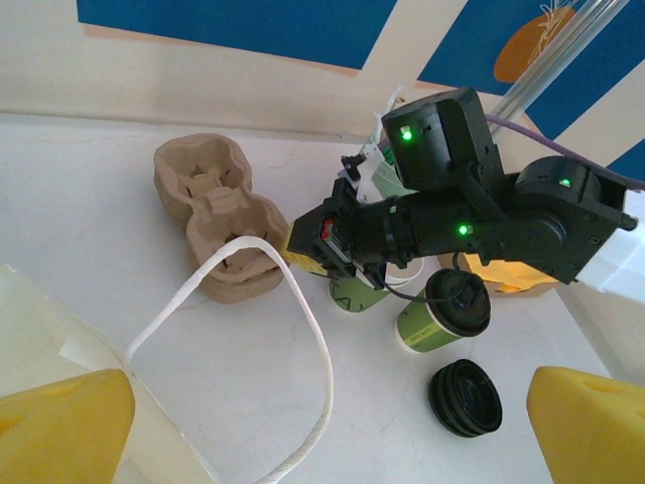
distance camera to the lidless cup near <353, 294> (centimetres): 49
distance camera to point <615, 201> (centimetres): 26
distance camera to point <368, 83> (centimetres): 71
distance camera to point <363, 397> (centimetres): 49
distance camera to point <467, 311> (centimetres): 46
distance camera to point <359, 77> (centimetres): 69
